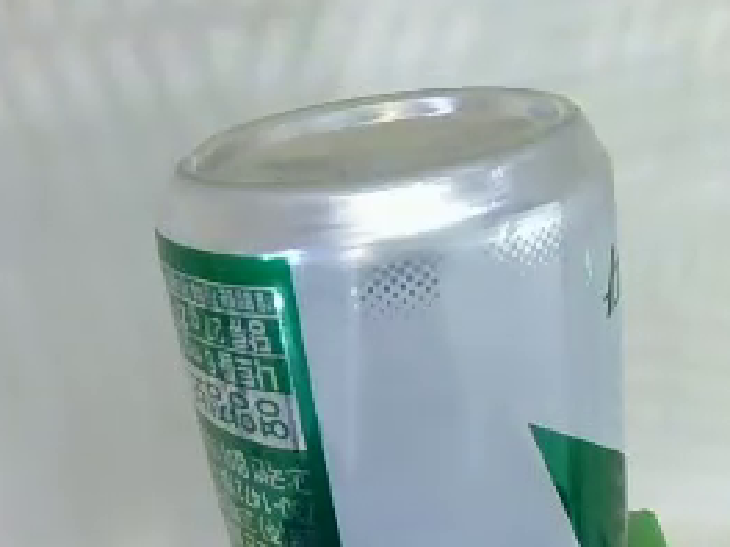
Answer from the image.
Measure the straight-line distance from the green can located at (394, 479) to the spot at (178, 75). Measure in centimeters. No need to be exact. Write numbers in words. Sixteen centimetres.
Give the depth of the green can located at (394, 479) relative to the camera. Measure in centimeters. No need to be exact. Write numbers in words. Ten centimetres.
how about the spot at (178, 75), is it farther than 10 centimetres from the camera Yes.
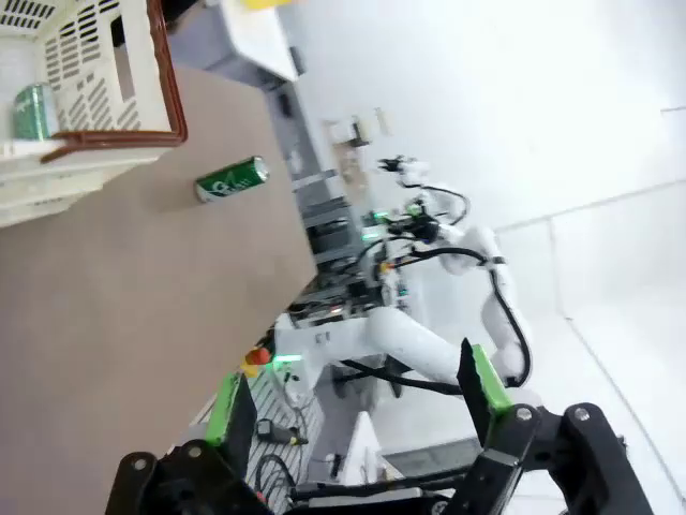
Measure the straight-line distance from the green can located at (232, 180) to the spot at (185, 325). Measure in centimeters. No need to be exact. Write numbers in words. Twenty-six centimetres.
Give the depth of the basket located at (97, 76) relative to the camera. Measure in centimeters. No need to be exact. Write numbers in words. Thirty-two centimetres.
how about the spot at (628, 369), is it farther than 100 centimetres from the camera Yes.
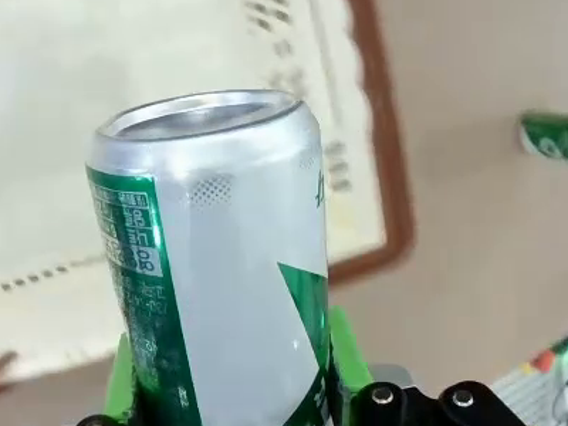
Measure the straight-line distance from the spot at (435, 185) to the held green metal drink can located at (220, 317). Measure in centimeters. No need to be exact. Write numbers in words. Forty-seven centimetres.
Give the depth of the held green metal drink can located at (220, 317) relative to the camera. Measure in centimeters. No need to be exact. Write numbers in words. Ten centimetres.
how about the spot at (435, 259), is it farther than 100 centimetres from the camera No.
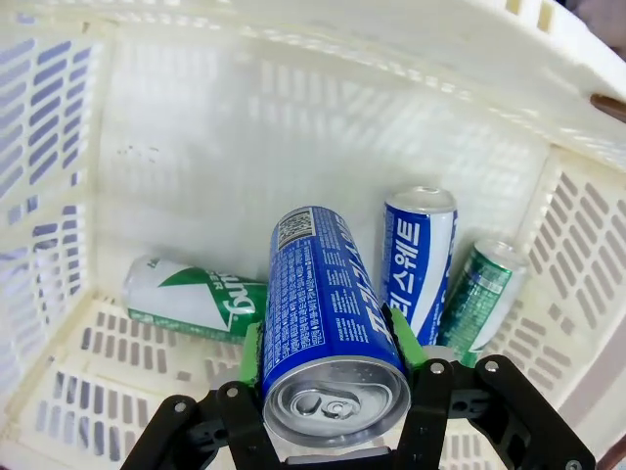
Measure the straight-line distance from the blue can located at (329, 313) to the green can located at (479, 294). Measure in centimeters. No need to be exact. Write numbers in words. Eighteen centimetres.
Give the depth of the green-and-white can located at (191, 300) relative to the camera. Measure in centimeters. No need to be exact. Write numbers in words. Twenty-four centimetres.
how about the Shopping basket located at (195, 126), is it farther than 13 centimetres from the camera Yes.
